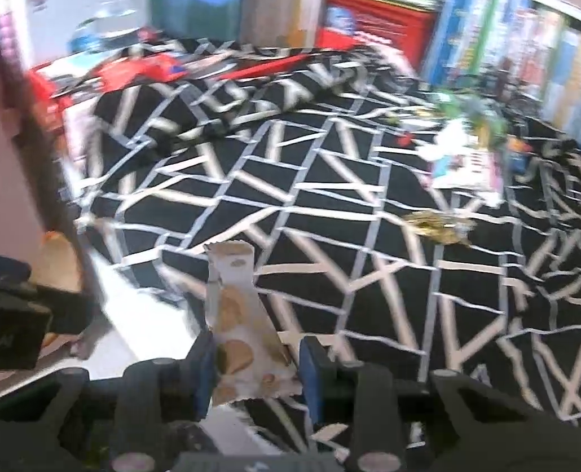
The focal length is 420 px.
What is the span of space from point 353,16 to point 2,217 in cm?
74.6

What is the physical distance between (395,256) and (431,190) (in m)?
0.125

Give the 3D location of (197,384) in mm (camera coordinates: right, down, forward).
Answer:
(-21, 34, 90)

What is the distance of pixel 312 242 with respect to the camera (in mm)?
377

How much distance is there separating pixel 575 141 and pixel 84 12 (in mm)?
827

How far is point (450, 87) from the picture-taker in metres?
0.666

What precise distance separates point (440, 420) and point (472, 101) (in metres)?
0.542

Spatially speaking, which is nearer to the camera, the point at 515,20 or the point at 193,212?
the point at 193,212

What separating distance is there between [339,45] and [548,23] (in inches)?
15.63

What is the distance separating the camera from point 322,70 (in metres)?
0.578

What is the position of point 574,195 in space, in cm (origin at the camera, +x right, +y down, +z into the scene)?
(41.2, -6.0, 50.4)

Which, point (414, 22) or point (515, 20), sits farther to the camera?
point (414, 22)

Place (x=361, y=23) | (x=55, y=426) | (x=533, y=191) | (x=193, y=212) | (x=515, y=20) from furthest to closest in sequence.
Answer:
(x=361, y=23)
(x=515, y=20)
(x=533, y=191)
(x=193, y=212)
(x=55, y=426)

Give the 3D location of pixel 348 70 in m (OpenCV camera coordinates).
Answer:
(0.092, -0.254, 0.608)

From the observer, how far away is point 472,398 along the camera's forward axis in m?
0.077

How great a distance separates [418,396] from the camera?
8.4cm

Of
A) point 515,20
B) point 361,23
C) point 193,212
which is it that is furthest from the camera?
point 361,23

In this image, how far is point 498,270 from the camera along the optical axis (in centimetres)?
37.2

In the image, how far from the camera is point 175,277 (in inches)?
13.64

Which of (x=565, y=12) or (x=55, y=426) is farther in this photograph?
(x=565, y=12)

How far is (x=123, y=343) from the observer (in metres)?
0.994

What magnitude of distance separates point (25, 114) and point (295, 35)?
1.669 ft

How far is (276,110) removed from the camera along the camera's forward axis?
0.530 m
